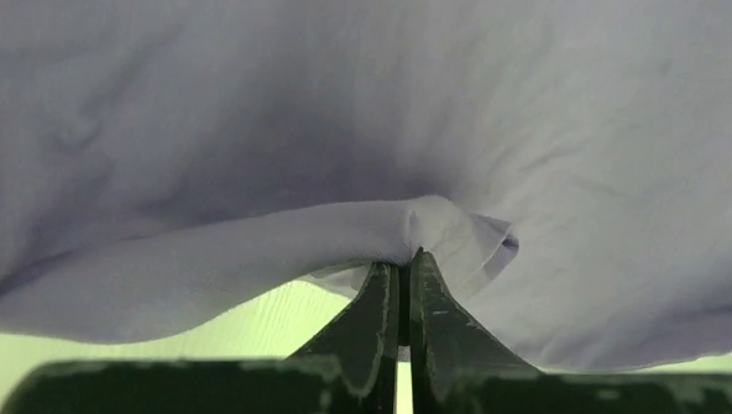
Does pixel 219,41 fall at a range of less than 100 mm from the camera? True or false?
False.
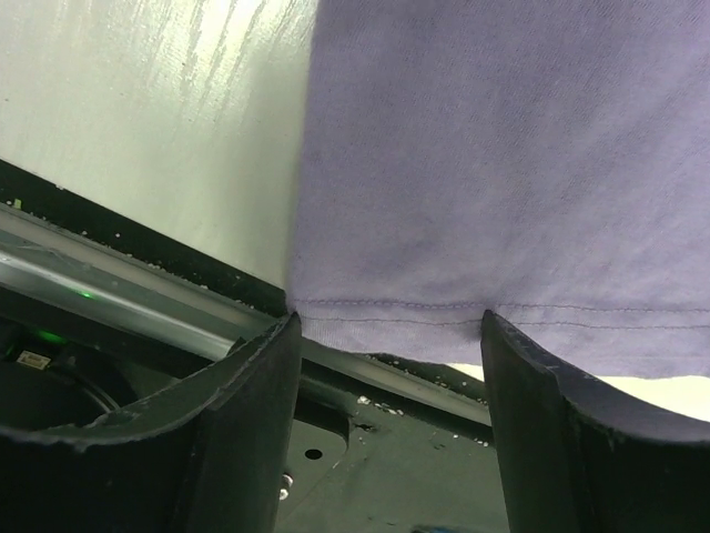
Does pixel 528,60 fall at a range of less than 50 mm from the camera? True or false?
False.
